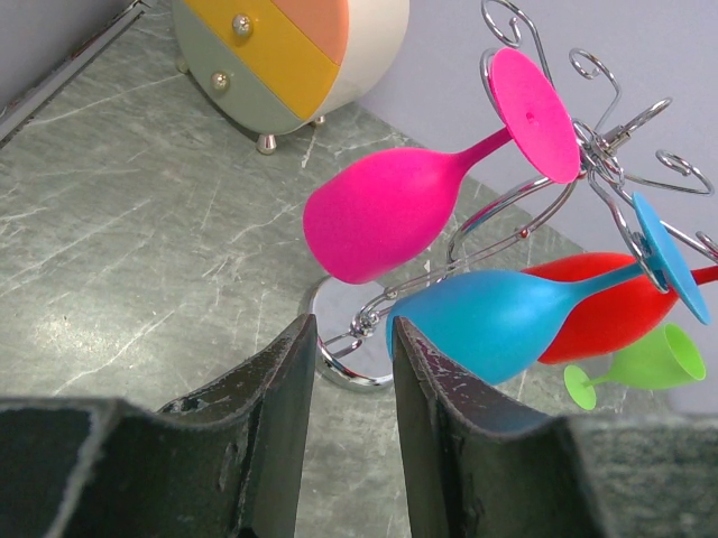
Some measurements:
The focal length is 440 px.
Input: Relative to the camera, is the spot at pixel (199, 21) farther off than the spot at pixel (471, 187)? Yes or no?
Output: No.
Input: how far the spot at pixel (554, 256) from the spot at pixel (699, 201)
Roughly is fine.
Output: 28 cm.
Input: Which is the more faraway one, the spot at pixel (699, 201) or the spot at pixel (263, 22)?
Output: The spot at pixel (699, 201).
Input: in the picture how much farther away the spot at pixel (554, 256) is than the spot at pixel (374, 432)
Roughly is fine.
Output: 42 cm.
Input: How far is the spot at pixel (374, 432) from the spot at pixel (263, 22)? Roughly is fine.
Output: 45 cm.
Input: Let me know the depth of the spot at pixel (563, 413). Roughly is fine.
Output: 65 cm.
